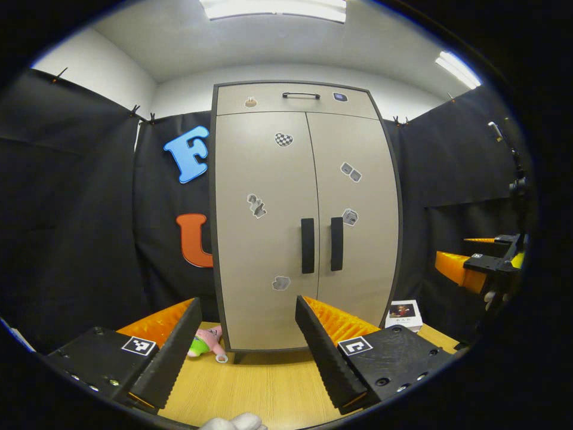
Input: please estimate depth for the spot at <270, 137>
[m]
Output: 0.446 metres
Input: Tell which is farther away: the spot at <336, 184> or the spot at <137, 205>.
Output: The spot at <137, 205>
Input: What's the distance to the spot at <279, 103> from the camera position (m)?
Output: 0.457 metres
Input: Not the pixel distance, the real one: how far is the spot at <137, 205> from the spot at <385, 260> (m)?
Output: 1.086 metres
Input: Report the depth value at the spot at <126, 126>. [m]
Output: 0.618 metres
